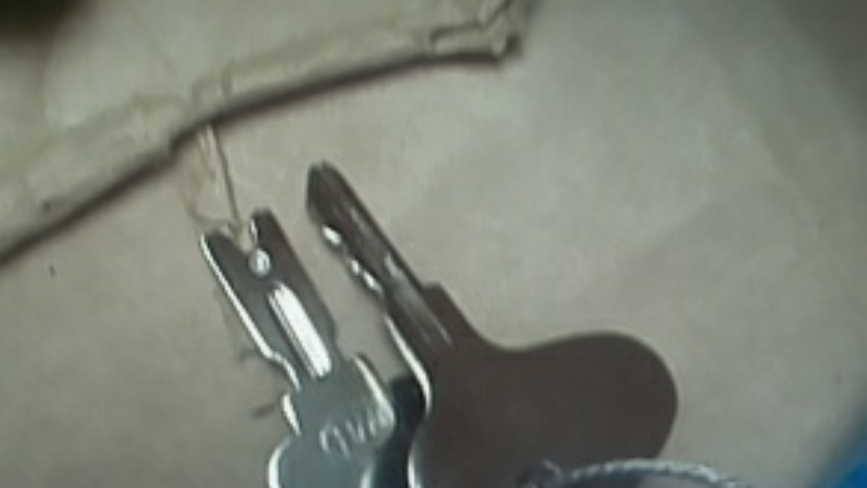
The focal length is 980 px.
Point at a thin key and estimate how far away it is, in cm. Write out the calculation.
Location: (332, 477)
Edges: (286, 440), (396, 405)
Size in pixels = sqrt((396 - 286)^2 + (440 - 405)^2) = 115 px
Actual size: about 1.3 cm
Depth = focal length * actual size / size in pixels = 980 * 1.3 / 115 = 11.1 cm
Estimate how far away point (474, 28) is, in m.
0.113
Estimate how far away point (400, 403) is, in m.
0.112
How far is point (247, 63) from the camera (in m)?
0.112
